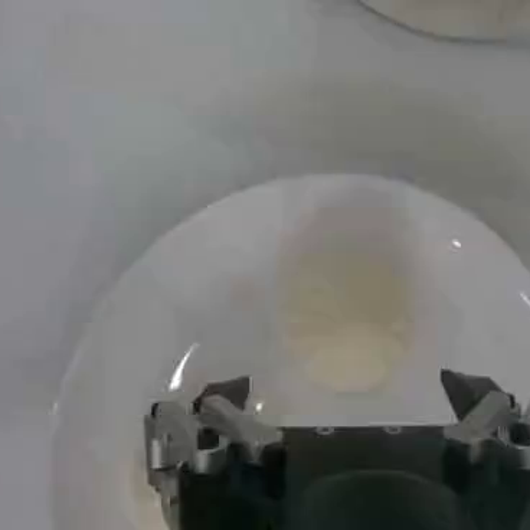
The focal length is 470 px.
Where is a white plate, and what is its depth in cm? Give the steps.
Location: (353, 239)
Opposite edges: (59, 399), (523, 267)
Size in pixels = sqrt((523 - 59)^2 + (399 - 267)^2) = 482 px
True size: about 27.6 cm
Distance = focal length * true size / size in pixels = 470 * 27.6 / 482 = 26.9 cm
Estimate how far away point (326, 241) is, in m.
0.278
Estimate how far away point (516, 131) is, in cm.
32.4
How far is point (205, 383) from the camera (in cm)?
26.6
